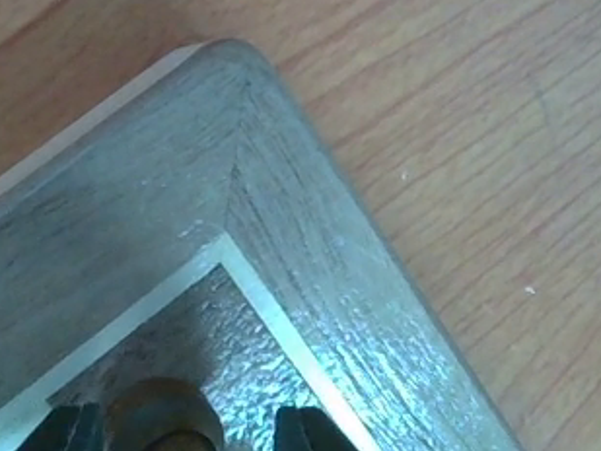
more distant: the spot at pixel 339,51 or the spot at pixel 498,364: the spot at pixel 498,364
more distant: the spot at pixel 214,389 or the spot at pixel 566,374: the spot at pixel 566,374
the spot at pixel 483,152 camera depth: 0.153 m
the spot at pixel 570,20 observed depth: 0.156 m
depth to the spot at pixel 518,133: 0.155 m
